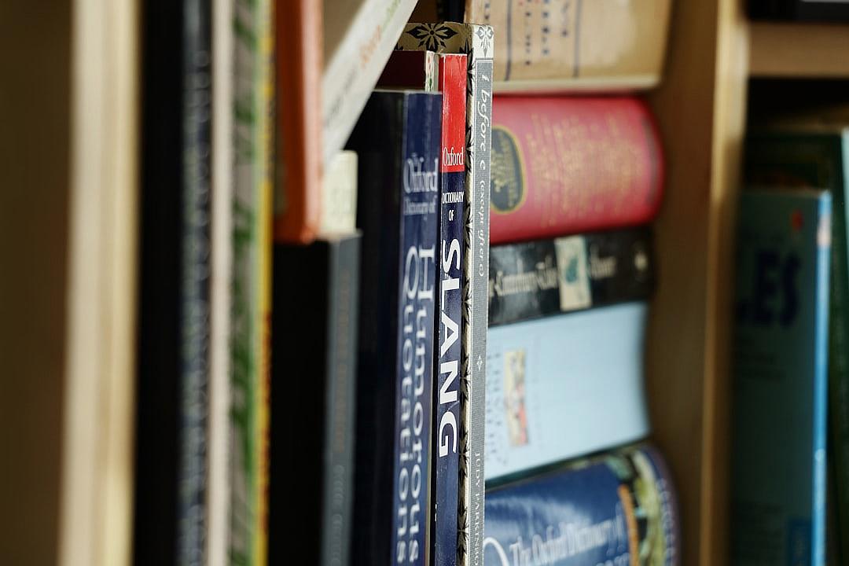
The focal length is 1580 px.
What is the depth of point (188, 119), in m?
0.450
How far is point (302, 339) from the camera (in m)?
0.484
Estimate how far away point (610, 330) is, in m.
0.725
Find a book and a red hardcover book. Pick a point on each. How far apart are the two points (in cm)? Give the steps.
Book: pixel (564, 387), depth: about 69.5 cm
Red hardcover book: pixel (571, 166), depth: about 67.7 cm
Gap in the image plane: about 9.6 cm
Depth gap = 69.5 - 67.7 = 1.8 cm
Straight-line distance = sqrt(gap in the image plane^2 + depth gap^2) = sqrt(9.6^2 + 1.8^2) = 9.8 cm
